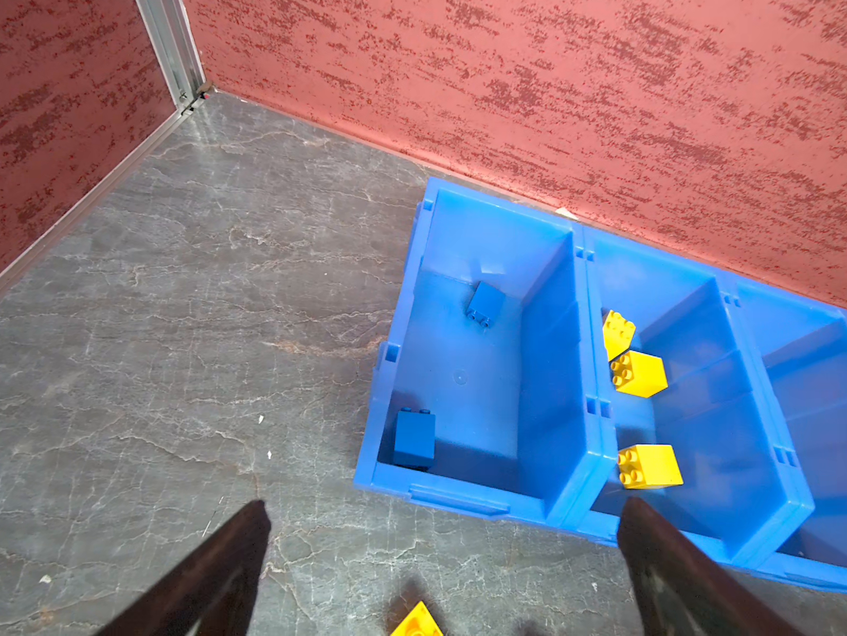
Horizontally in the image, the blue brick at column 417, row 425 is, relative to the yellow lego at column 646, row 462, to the left.
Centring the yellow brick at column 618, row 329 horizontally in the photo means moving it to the left.
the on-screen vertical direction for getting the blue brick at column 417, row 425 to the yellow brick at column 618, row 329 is up
